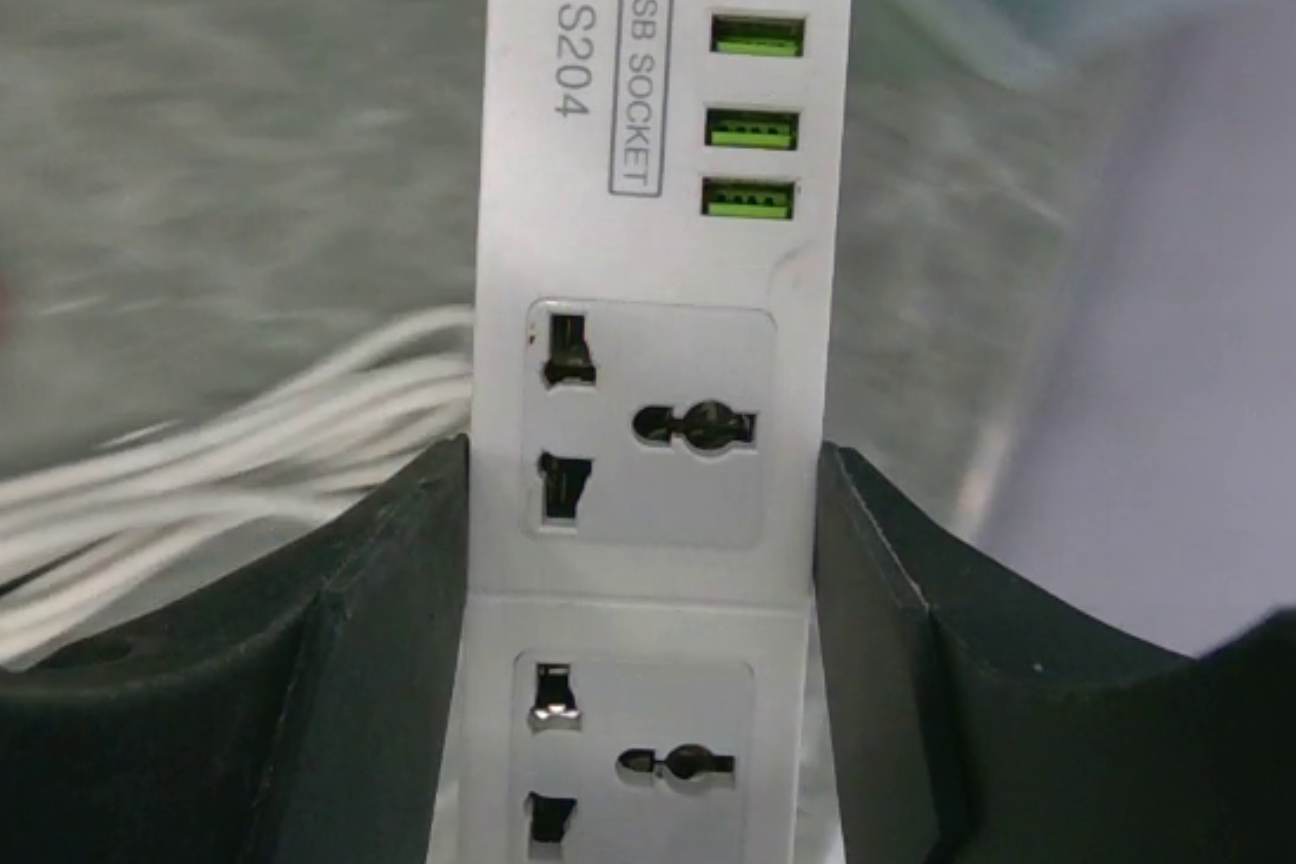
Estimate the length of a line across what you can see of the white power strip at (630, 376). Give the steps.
True size ≈ 4.7 cm
Opposite edges: (474, 368), (823, 386)
Size in pixels = sqrt((823 - 474)^2 + (386 - 368)^2) = 349 px
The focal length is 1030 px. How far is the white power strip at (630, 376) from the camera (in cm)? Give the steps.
Distance = focal length * true size / size in pixels = 1030 * 4.7 / 349 = 13.9 cm
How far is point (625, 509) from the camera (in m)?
0.138
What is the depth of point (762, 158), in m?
0.135
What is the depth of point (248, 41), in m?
0.311
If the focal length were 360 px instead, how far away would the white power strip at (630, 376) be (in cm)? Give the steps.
Distance = focal length * true size / size in pixels = 360 * 4.7 / 349 = 4.8 cm
